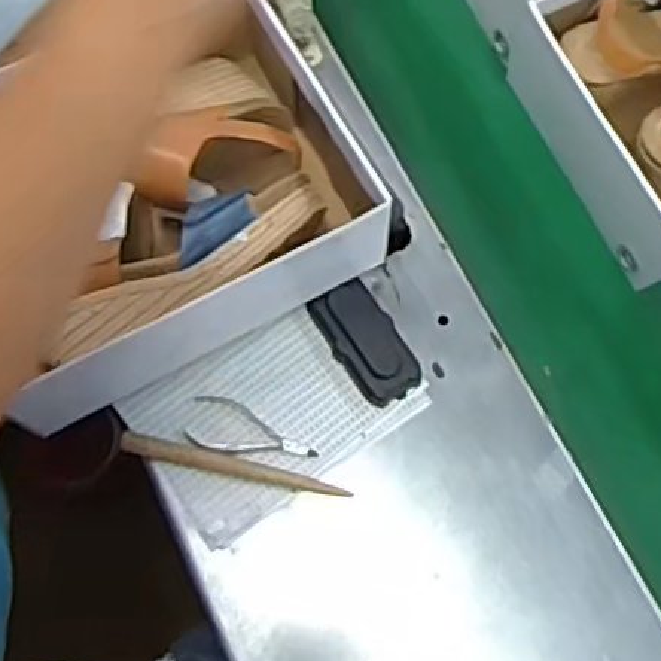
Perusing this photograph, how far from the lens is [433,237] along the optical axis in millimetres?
742

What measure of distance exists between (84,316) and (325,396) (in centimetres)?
19.4

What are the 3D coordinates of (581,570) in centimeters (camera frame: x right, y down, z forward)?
(18.4, 17.6, 65.0)

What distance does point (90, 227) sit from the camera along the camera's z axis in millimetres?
353

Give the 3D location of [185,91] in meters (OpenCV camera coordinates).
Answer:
(-0.116, -0.191, 0.698)

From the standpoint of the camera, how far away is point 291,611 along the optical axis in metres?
0.651

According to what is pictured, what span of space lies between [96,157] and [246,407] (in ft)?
1.280

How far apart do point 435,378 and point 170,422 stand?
0.211 meters

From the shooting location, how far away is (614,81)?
702 mm

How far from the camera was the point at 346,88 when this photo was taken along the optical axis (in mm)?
800

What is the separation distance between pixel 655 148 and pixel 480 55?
20.3 centimetres

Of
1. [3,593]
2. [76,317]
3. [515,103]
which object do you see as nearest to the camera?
[3,593]

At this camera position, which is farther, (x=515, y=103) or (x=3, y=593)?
(x=515, y=103)

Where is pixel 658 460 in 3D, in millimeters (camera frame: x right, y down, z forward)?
(261, 103, 699)

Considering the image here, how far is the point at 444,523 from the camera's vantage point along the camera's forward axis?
67.0 centimetres

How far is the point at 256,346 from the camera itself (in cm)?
71.0

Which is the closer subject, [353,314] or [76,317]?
[76,317]

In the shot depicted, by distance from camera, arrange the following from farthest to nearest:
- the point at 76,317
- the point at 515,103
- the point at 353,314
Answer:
the point at 515,103
the point at 353,314
the point at 76,317

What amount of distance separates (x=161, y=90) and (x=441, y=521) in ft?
1.434

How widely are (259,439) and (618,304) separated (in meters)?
0.315

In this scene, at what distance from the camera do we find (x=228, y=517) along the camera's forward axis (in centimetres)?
66.8

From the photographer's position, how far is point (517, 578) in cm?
65.5

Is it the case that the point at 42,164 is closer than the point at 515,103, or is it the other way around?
the point at 42,164
